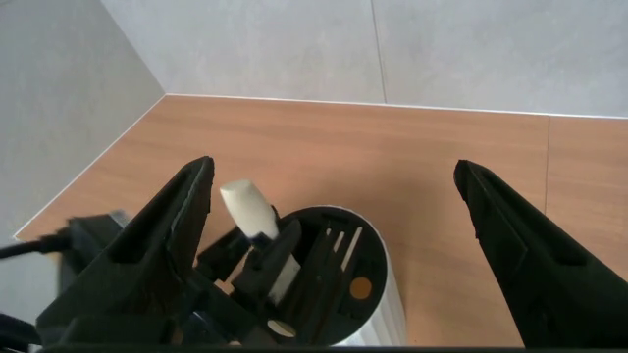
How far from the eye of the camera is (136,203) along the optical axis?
0.768 meters

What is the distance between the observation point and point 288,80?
2.595 ft

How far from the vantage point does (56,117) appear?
83.7 centimetres

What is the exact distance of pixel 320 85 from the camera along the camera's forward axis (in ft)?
2.487

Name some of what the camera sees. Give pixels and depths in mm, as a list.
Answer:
- white utensil holder [381,293]: 260 mm

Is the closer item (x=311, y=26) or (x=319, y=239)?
(x=319, y=239)

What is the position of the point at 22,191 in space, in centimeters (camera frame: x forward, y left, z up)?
(80.1, 73.0, -3.8)

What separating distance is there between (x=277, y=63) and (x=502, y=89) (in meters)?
0.481

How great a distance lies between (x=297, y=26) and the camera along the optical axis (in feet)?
2.163

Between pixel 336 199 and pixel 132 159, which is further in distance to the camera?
pixel 132 159

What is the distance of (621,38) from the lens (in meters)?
0.447

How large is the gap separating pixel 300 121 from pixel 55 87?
64.7 cm

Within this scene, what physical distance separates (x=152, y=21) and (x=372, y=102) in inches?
24.35

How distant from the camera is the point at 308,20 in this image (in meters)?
0.636

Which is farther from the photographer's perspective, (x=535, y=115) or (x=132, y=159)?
(x=132, y=159)

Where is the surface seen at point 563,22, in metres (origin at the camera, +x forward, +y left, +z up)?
(0.459, -0.367, 0.225)

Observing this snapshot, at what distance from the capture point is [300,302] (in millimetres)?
272

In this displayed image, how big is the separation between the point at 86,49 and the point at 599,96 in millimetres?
1160
